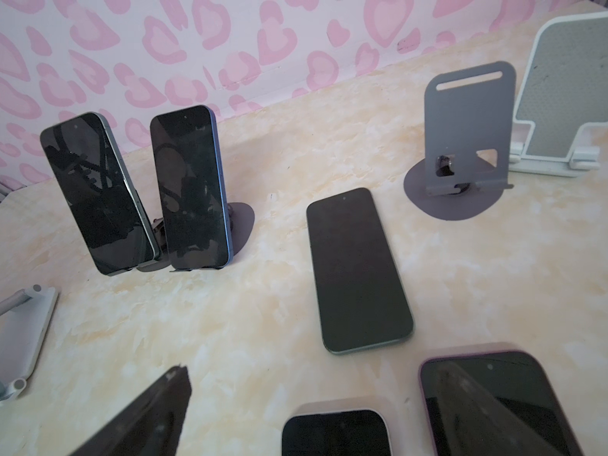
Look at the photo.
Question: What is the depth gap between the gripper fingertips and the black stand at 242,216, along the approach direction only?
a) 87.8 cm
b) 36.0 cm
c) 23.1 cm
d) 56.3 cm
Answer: c

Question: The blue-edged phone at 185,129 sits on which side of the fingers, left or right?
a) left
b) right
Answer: a

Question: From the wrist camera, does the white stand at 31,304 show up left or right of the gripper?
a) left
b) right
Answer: a

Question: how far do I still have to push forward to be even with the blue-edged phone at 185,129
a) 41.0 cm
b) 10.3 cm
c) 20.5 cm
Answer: c

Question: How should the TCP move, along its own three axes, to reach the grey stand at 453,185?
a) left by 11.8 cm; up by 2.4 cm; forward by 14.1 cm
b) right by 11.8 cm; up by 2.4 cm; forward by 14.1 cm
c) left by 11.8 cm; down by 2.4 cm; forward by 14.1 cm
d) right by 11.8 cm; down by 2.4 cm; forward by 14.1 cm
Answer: b

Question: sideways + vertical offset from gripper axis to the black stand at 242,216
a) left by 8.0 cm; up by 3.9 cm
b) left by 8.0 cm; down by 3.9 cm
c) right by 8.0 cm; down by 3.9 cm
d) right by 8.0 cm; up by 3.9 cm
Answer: b

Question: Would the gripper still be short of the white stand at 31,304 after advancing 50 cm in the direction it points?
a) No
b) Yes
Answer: a

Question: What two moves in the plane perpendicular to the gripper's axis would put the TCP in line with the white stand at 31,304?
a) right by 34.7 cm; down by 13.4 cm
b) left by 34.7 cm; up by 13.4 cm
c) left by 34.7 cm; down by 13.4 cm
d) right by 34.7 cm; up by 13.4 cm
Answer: c

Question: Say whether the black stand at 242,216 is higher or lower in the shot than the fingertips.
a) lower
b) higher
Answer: b

